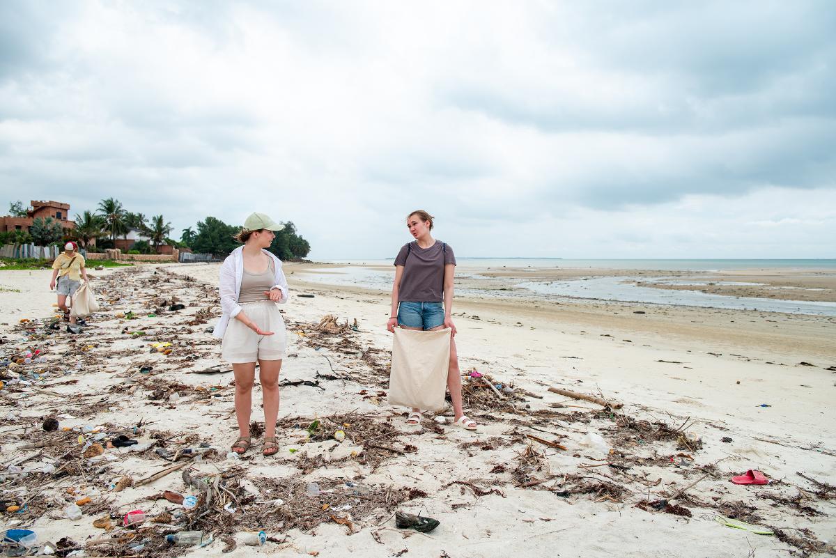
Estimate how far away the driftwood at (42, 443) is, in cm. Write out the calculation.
Endpoints: (18, 448), (62, 439)
Actual span ~ 35.9 cm
Apparent span = sqrt((62 - 18)**2 + (448 - 439)**2) = 45 px
Focal length ~ 450 px
Distance from the camera = focal length * actual span / apparent span = 450 * 35.9 / 45 = 359.0 cm
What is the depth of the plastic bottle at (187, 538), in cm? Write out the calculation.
Endpoints: (166, 538), (203, 538)
Actual span ~ 20.7 cm
Apparent span = 203 - 166 = 37 px
Distance from the camera = focal length * actual span / apparent span = 450 * 20.7 / 37 = 251.8 cm
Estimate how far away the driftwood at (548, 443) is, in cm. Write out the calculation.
Endpoints: (526, 436), (567, 448)
Actual span ~ 37.0 cm
Apparent span = sqrt((567 - 526)**2 + (448 - 436)**2) = 43 px
Distance from the camera = focal length * actual span / apparent span = 450 * 37.0 / 43 = 387.2 cm
